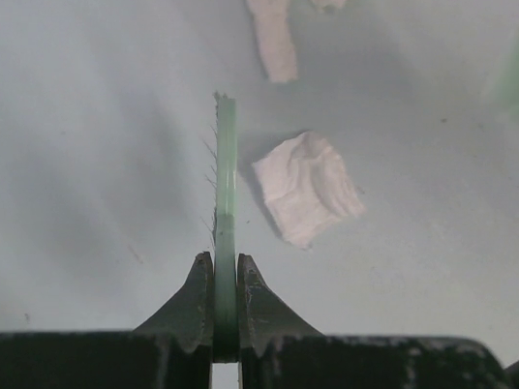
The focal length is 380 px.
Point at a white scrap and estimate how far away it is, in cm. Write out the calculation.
Position in the image: (308, 189)
Opposite edges: (283, 142), (327, 226)
Size in the image = √((327 - 283)² + (226 - 142)²) = 95 px
Real size ≈ 9.6 cm
Distance = focal length · real size / size in the image = 380 · 9.6 / 95 = 38.4 cm
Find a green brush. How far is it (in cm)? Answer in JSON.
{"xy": [516, 91], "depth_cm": 36.3}
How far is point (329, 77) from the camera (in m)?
0.370
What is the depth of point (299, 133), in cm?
37.6
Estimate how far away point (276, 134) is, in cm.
37.8
